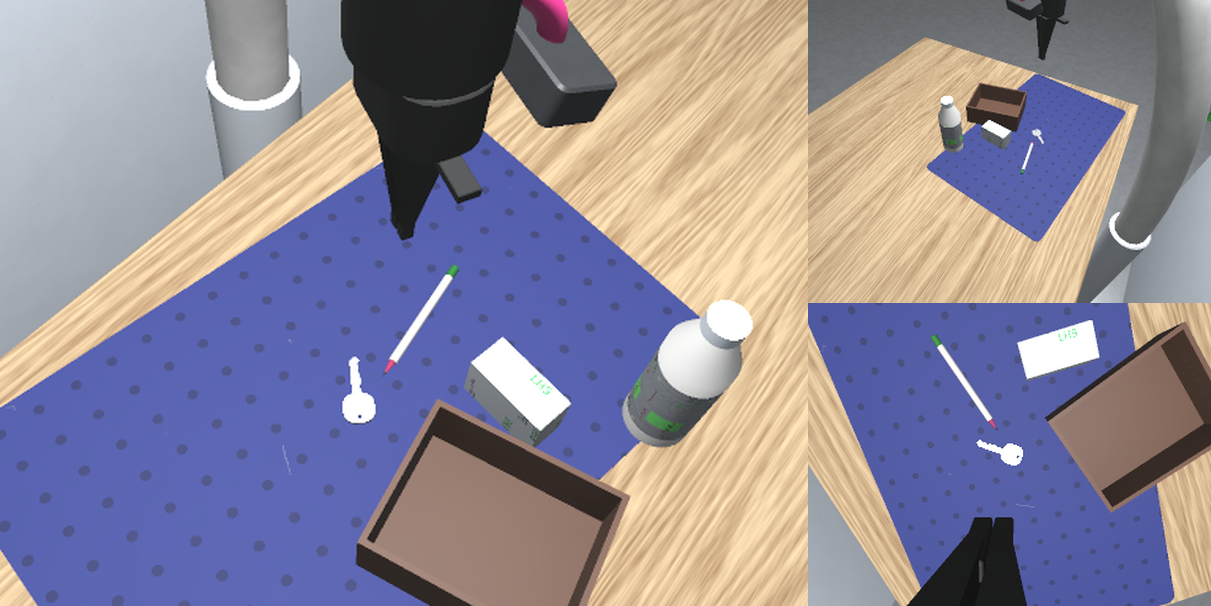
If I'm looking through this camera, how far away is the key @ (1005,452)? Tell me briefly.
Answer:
The key @ (1005,452) sits 0.359 m from the camera.
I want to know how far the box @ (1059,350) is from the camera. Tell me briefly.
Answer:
The camera is separated from the box @ (1059,350) by 0.292 m.
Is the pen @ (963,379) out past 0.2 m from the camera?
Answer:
Yep.
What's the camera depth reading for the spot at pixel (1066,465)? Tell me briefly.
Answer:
The spot at pixel (1066,465) lies at roughly 0.360 m from the camera.
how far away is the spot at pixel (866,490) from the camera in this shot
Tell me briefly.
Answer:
Measured from the camera, the spot at pixel (866,490) is 0.385 m away.
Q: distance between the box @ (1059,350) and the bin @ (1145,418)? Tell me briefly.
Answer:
Measured point to point, the box @ (1059,350) and the bin @ (1145,418) are 0.134 m apart.
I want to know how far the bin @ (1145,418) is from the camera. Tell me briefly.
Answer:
The bin @ (1145,418) is at a depth of 0.340 m.
